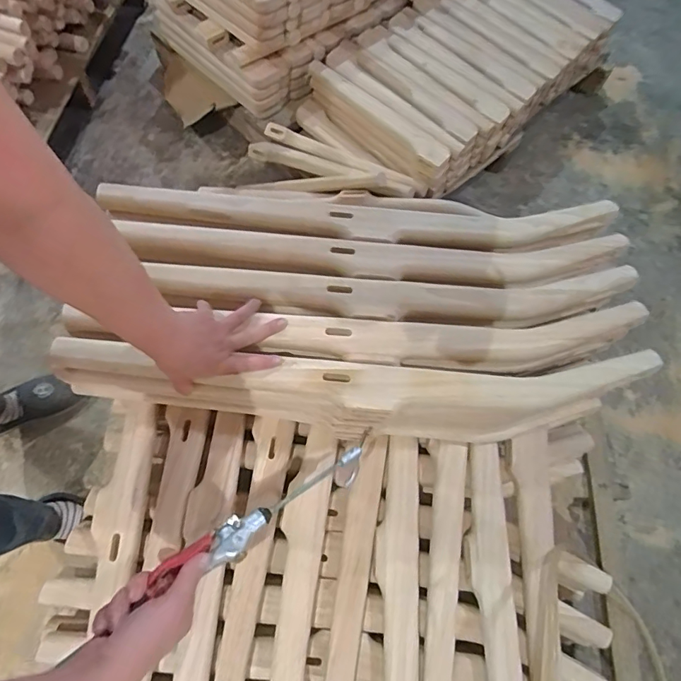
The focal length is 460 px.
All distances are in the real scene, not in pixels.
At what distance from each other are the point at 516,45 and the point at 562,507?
3.755ft

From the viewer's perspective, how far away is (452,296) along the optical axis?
24.82 inches

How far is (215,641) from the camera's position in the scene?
0.62 meters

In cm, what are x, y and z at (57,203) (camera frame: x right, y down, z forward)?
(-18.1, -8.8, 29.5)

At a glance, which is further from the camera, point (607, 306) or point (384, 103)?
point (384, 103)

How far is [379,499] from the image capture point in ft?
2.30

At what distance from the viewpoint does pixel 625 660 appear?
0.75 m

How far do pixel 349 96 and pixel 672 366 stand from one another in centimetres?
100.9

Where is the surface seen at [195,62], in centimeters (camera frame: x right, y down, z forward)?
(-38.3, -73.4, 122.1)

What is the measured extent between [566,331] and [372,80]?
32.42 inches

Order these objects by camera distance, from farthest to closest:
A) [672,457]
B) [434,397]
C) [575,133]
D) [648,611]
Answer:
[575,133], [672,457], [648,611], [434,397]

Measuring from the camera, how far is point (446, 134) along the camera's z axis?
3.482 feet

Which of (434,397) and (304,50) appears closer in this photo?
(434,397)

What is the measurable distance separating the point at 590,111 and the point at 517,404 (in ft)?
4.33

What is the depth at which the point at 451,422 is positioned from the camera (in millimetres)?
639

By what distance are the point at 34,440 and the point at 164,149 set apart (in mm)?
827

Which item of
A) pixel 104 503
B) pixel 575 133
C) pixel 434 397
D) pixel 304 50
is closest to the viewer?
pixel 434 397

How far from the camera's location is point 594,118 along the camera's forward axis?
1.44 m

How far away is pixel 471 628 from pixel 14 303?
1.15 meters

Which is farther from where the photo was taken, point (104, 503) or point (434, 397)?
point (104, 503)

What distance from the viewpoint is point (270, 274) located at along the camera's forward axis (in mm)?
636

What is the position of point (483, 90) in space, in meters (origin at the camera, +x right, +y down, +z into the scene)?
(0.349, -0.612, 1.130)

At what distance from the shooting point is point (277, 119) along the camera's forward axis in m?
1.21
